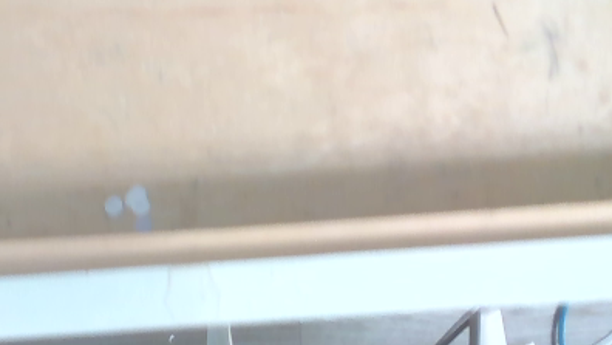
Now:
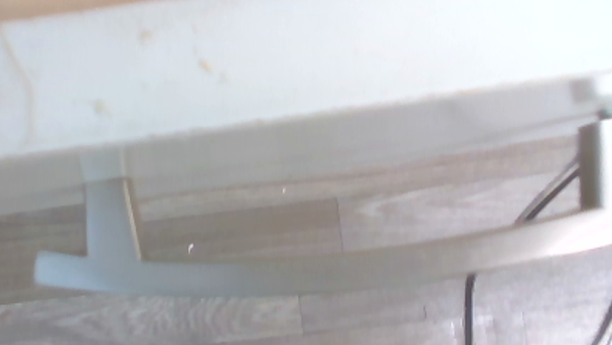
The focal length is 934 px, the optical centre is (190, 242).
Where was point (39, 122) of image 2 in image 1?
[223, 316]
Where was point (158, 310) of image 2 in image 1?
out of view
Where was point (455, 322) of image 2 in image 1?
out of view
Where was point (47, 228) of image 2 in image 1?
hidden
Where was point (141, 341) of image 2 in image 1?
out of view
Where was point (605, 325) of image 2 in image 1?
out of view
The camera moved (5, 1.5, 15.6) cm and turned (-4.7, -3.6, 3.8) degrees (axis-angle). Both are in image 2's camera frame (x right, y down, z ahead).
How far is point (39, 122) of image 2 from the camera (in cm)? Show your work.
Match in image 1: (223, 316)
Lens distortion: small
Without the rotation = (223, 316) rotated by (4.7, 3.6, -3.8) degrees = (284, 235)
Parallax in x = 284 - 39 = 245 px
Pixels from centre = 284 - 190 = 94 px
Depth = (focal length × move right - pixels from centre × move ahead) / parallax = (934 × 5 - 94 × 15.6) / 245 = (4670 - 1466.4) / 245 = 3203.6 / 245 = 13.1 cm
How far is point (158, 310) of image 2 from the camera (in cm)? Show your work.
Match in image 1: out of view, so can't triangulate
Estimated depth ≈ 93.9 cm
